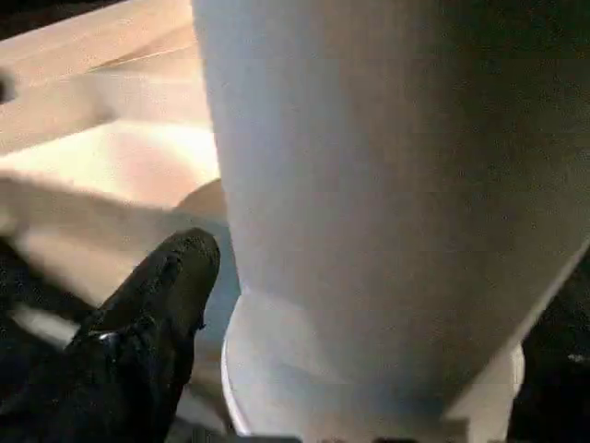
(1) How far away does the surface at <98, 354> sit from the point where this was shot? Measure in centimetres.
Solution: 5.6
